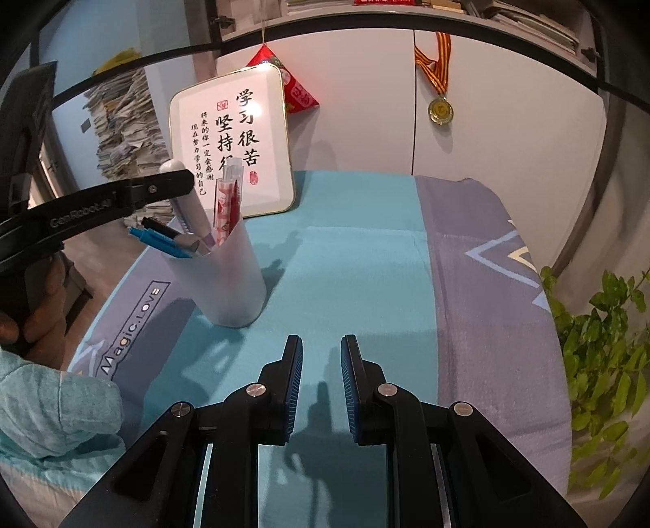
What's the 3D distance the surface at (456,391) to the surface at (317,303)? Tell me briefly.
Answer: About 6.0 inches apart.
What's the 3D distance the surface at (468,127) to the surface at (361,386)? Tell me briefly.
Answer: About 23.6 inches apart.
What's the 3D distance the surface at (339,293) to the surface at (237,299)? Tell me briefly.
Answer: About 3.9 inches apart.
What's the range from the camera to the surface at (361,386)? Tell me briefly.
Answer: 3.1 inches.
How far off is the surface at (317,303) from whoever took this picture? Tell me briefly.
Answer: It's about 9.5 inches away.
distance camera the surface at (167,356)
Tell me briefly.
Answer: The depth is 8.2 inches.
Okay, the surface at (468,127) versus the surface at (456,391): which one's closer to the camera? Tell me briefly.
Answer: The nearer one is the surface at (456,391).
